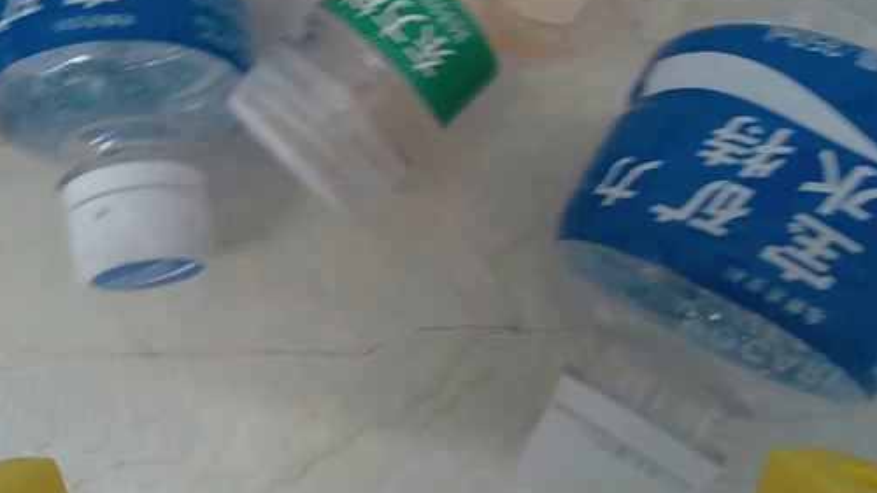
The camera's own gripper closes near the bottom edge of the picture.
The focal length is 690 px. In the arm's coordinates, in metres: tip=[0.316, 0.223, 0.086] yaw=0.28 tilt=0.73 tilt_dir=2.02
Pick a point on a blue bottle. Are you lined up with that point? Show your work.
Blue bottle: pixel (107, 11)
Spot straight below the gripper: (453, 454)
Error right in the picture ≈ -0.062 m
Error up in the picture ≈ 0.088 m
Picture right, in the arm's axes = (cos(yaw), sin(yaw)) = (cos(0.28), sin(0.28)) = (0.961, 0.276)
Picture up, in the arm's axes = (-sin(yaw), cos(yaw)) = (-0.276, 0.961)
Move = error right * picture right + error up * picture up = -0.062 * (0.961, 0.276) + 0.088 * (-0.276, 0.961) = (-0.084, 0.067) m
New position = tip + move = (0.316, 0.223) + (-0.084, 0.067) = (0.232, 0.290) m
Length of the move = sqrt((-0.084)^2 + 0.067^2) = 0.107 m
Lined up (within 0.02 m)? 0.107 >= 0.02, so no
